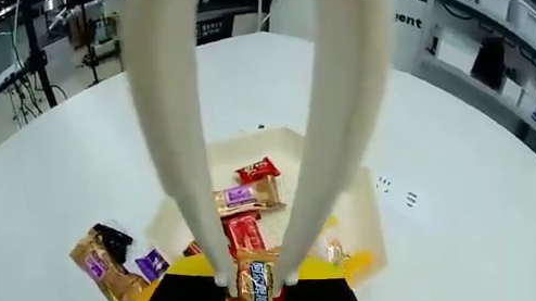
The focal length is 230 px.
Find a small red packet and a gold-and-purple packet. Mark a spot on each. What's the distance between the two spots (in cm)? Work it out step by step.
Small red packet: pixel (255, 172), depth ≈ 23.7 cm
Gold-and-purple packet: pixel (257, 195), depth ≈ 21.0 cm
Gap in the image plane ≈ 1.9 cm
Depth gap = 23.7 - 21.0 = 2.7 cm
Distance = √(gap in the image plane² + depth gap²) = √(1.9² + 2.7²) = 3.3 cm
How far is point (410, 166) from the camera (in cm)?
27.1
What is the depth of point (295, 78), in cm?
48.6
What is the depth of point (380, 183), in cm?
25.0
